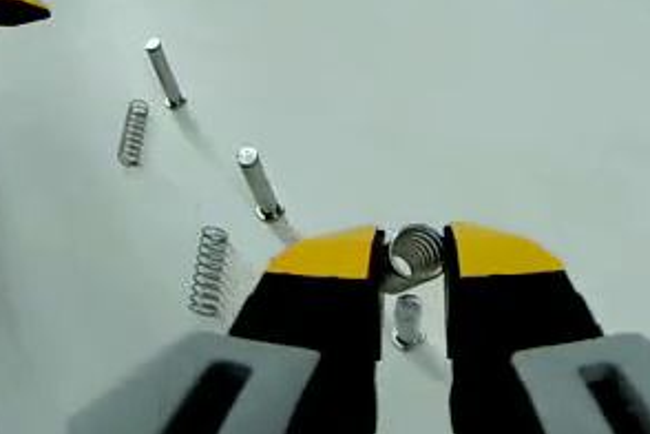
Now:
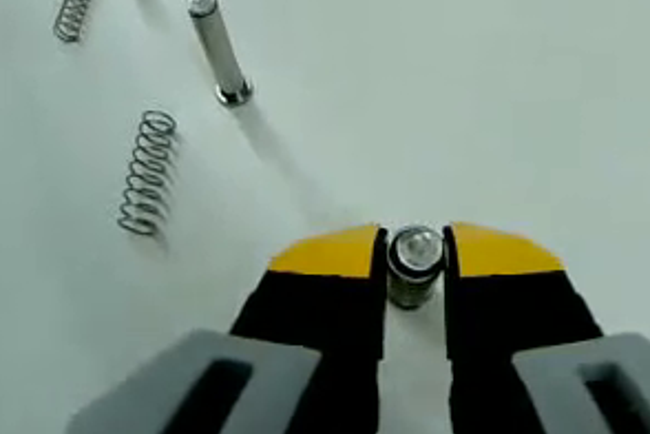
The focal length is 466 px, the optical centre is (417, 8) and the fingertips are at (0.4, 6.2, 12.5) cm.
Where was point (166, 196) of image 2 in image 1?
[224, 288]
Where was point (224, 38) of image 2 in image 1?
[264, 180]
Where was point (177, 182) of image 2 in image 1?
[232, 277]
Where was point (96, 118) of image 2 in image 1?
[160, 231]
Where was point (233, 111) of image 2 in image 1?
[270, 225]
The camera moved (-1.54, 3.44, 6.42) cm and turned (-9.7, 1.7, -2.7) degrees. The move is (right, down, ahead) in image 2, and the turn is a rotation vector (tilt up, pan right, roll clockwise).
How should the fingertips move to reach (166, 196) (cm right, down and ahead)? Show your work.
In image 1: (224, 288)
Lens distortion: too large to triangulate
Estimated depth ≈ 15.6 cm
Right of the camera ≈ -10.0 cm
Down from the camera ≈ 7.5 cm
From the fingertips = (right, down, depth) - fingertips = (-10.0, 7.5, 15.6) - (0.4, 6.2, 12.5) = (-10.4, 1.3, 3.1) cm
Would the fingertips close on that exact spot? no
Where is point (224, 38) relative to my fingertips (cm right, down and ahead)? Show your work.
In image 1: (264, 180)
Lens distortion: too large to triangulate
Estimated depth ≈ 16.7 cm
Right of the camera ≈ -7.4 cm
Down from the camera ≈ 1.2 cm
From the fingertips = (right, down, depth) - fingertips = (-7.4, 1.2, 16.7) - (0.4, 6.2, 12.5) = (-7.8, -5.0, 4.2) cm
Would the fingertips close on that exact spot? no
